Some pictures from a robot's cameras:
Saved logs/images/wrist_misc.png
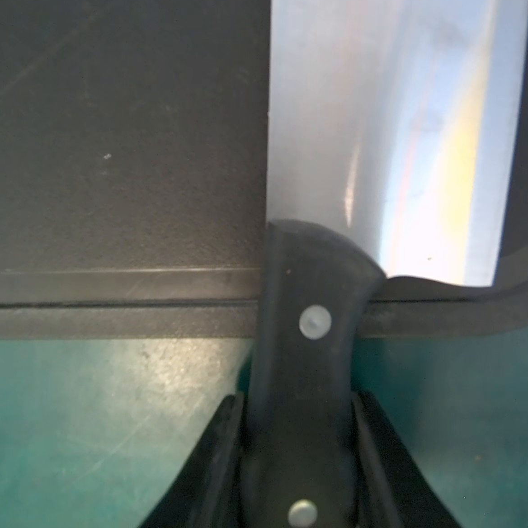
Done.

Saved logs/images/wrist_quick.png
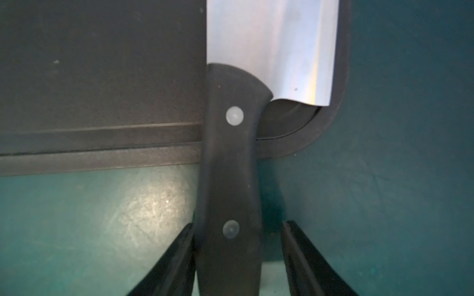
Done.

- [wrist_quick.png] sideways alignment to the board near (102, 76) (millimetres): 72 left
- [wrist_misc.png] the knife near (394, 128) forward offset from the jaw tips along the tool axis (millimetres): 23
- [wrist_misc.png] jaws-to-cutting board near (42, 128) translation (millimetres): 75 left / 79 up / 31 forward
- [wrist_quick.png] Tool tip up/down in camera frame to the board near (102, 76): up
